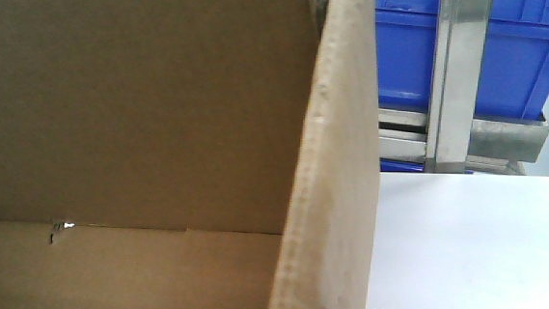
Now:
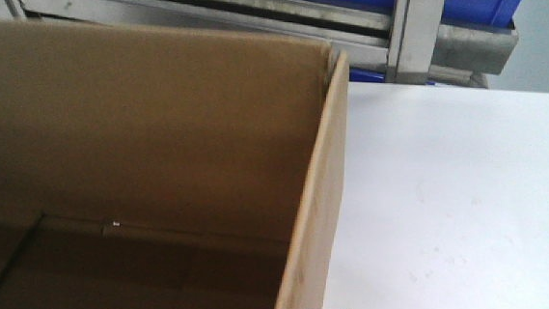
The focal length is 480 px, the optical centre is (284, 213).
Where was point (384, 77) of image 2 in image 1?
[423, 167]
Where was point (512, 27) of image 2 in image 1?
[543, 119]
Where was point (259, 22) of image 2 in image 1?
hidden
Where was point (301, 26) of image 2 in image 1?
hidden
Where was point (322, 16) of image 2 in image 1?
hidden
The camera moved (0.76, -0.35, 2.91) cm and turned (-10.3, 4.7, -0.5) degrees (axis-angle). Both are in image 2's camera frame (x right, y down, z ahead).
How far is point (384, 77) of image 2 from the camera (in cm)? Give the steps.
In image 1: (423, 167)
Lens distortion: small
With the camera's turn undone = (423, 167) rotated by (10.3, -4.7, 0.5) degrees = (386, 80)
Disparity in y = 80 − 77 = 3 px, too small to triangulate
Estimated depth ≈ 76.3 cm
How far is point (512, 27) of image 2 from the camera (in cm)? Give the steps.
In image 1: (543, 119)
Lens distortion: small
With the camera's turn undone = (543, 119) rotated by (10.3, -4.7, 0.5) degrees = (507, 33)
Disparity in y = 33 − 27 = 6 px, too small to triangulate
Estimated depth ≈ 70.8 cm
